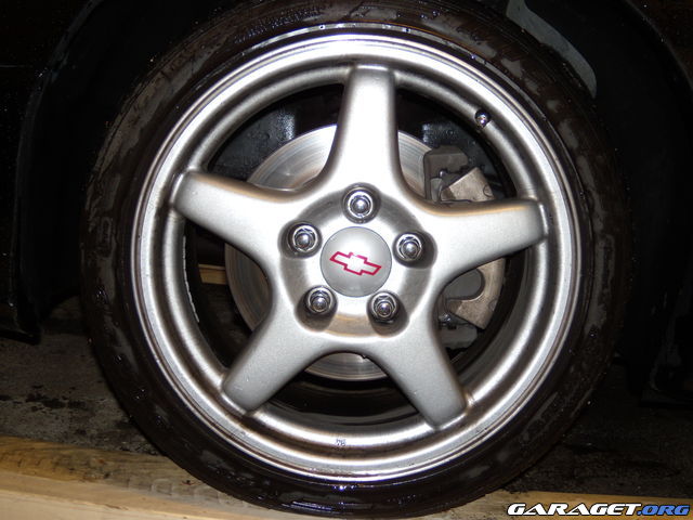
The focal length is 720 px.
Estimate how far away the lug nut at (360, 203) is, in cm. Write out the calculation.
Edge pixels: (360, 188), (360, 223)
Physical span ≈ 3.8 cm
Span in the image = 223 - 188 = 35 px
Distance = focal length * physical span / span in the image = 720 * 3.8 / 35 = 78.2 cm
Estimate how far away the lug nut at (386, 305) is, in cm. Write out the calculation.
Edge pixels: (369, 307), (399, 307)
Physical span ≈ 3.4 cm
Span in the image = 399 - 369 = 30 px
Distance = focal length * physical span / span in the image = 720 * 3.4 / 30 = 81.6 cm
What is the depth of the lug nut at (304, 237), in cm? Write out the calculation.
Edge pixels: (304, 223), (304, 254)
Physical span ≈ 3.3 cm
Span in the image = 254 - 223 = 31 px
Distance = focal length * physical span / span in the image = 720 * 3.3 / 31 = 76.6 cm
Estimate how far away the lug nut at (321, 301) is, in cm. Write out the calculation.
Edge pixels: (304, 301), (335, 301)
Physical span ≈ 3.3 cm
Span in the image = 335 - 304 = 31 px
Distance = focal length * physical span / span in the image = 720 * 3.3 / 31 = 76.6 cm
